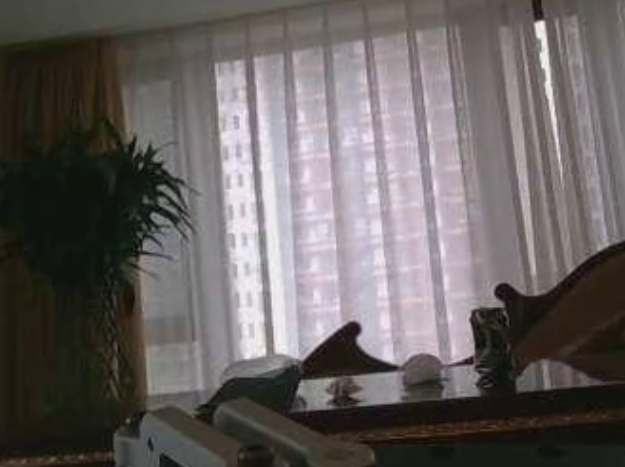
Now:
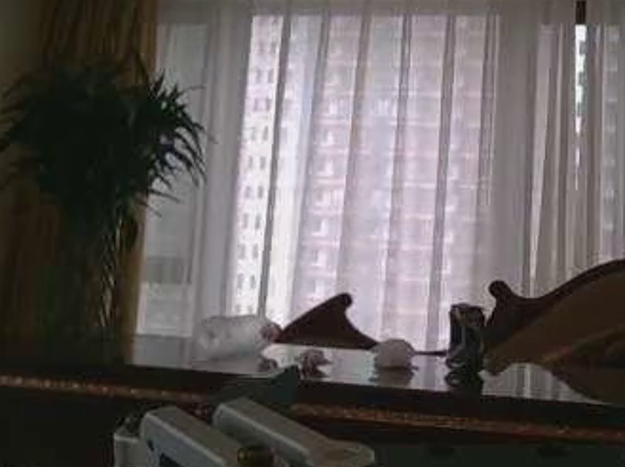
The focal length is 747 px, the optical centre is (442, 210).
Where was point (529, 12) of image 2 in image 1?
[486, 17]
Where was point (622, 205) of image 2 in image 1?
[609, 192]
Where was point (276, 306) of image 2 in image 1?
[283, 348]
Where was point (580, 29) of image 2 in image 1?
[539, 25]
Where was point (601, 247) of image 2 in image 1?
[594, 237]
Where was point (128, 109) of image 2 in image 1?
[107, 174]
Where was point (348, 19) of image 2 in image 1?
[309, 53]
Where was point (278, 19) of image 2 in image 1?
[240, 64]
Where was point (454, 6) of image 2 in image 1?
[412, 23]
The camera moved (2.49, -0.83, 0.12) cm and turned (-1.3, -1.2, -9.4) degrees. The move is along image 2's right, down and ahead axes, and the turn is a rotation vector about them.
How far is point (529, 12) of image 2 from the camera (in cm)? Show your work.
Same point in image 1: (486, 17)
Lens distortion: small
With the camera's turn undone = (486, 17) rotated by (1.3, 1.2, 9.4) degrees = (535, 10)
Shift in x = 535 − 529 = 6 px, too small to triangulate
Depth ≈ 321.4 cm
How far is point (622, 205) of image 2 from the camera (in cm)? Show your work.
Same point in image 1: (609, 192)
Lens distortion: small
With the camera's turn undone = (609, 192) rotated by (1.3, 1.2, 9.4) degrees = (628, 204)
Shift in x = 628 − 622 = 6 px, too small to triangulate
Depth ≈ 308.5 cm
